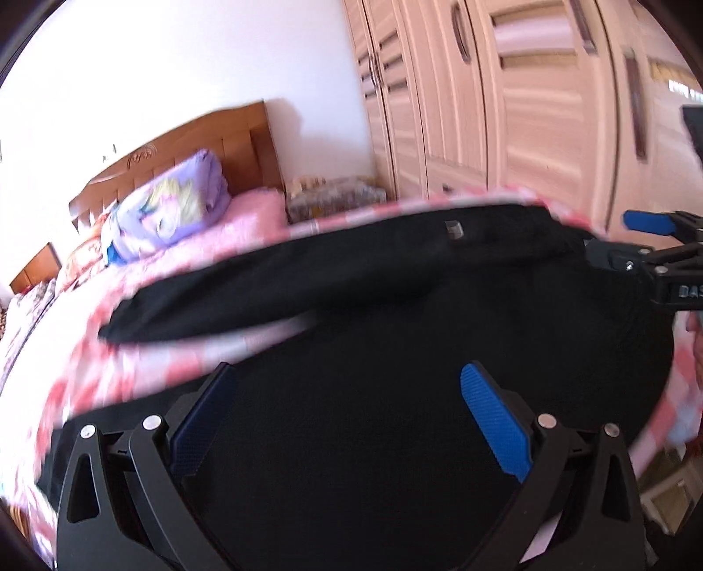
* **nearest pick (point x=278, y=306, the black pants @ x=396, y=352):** The black pants @ x=396, y=352.
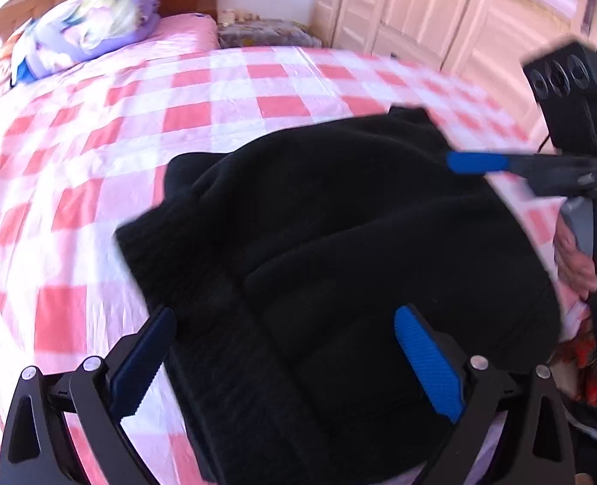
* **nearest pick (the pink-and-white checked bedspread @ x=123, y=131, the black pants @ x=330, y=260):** The black pants.
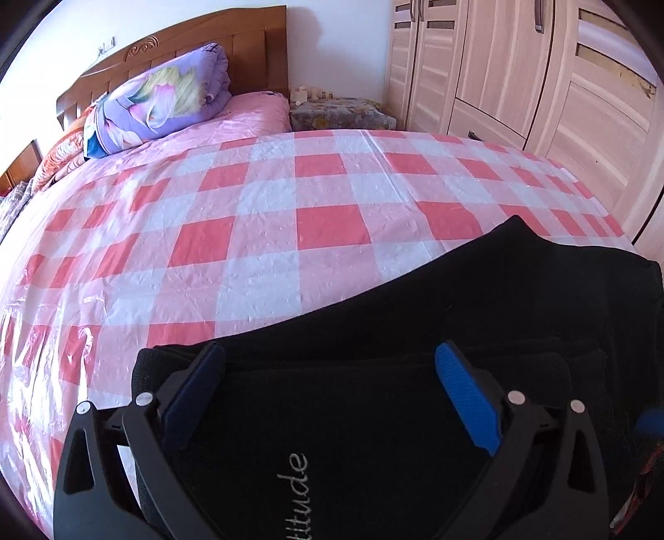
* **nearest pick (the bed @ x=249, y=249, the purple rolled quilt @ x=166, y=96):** The bed.
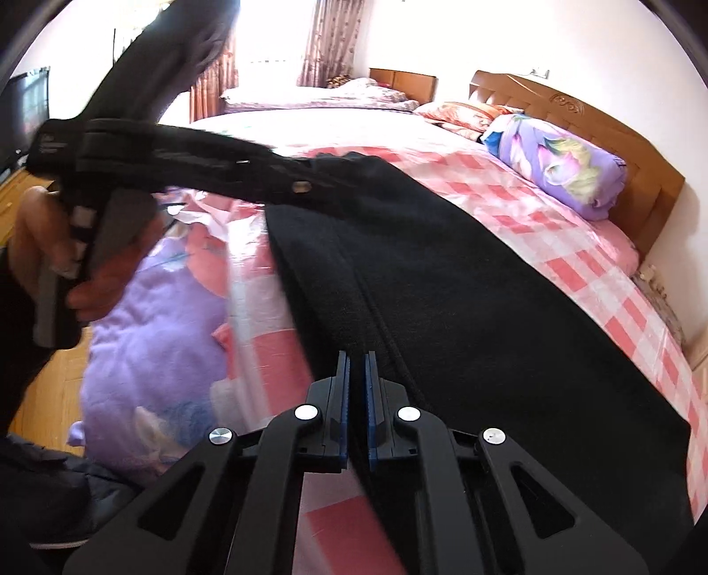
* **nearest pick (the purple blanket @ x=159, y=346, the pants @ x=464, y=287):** The pants.
